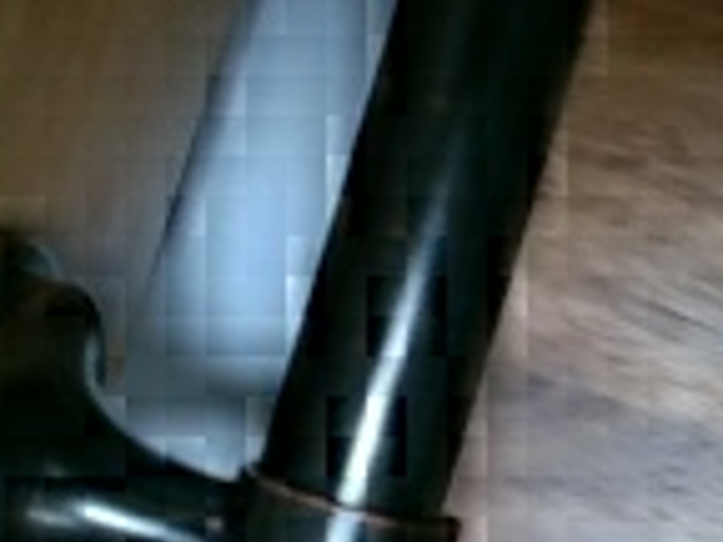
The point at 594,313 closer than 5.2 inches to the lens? no
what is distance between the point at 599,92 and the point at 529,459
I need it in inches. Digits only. 2.2
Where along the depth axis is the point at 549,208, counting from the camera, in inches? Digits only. 9.2
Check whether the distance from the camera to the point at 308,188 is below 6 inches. no
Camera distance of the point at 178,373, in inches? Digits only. 9.5
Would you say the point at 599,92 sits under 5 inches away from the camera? no
